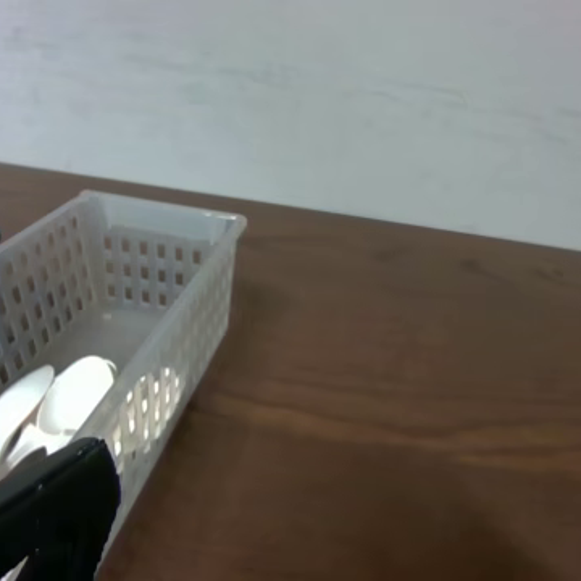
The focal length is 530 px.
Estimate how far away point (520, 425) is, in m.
0.354
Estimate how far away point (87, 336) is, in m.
0.370
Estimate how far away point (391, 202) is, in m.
0.610
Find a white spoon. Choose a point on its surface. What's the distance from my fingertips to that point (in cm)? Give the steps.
Where the fingertips would meet: at (350, 480), depth ≈ 9.5 cm
White spoon: at (83, 384), depth ≈ 30.1 cm
Ahead = object depth - fingertip depth = 30.1 - 9.5 = 20.6 cm
Right of the fingertips ≈ -15.5 cm
Down from the fingertips ≈ 2.1 cm
Distance = √(ahead² + right² + down²) = √(20.6² + (-15.5)² + 2.1²) = 25.9 cm
